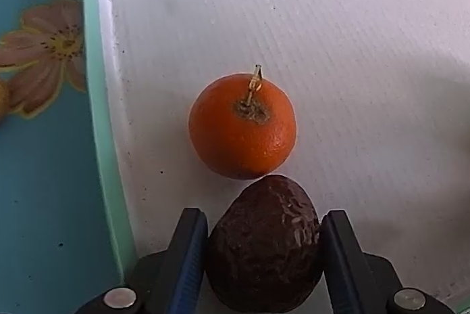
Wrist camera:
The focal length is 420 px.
<question>Determine whether the dark brown wrinkled avocado-shaped fruit near 261,255 is wider than 3 inches.</question>
<answer>No</answer>
<question>What distance is the orange near 243,126 from the camera at? Roughly is fine.</question>
<answer>Approx. 5 inches</answer>
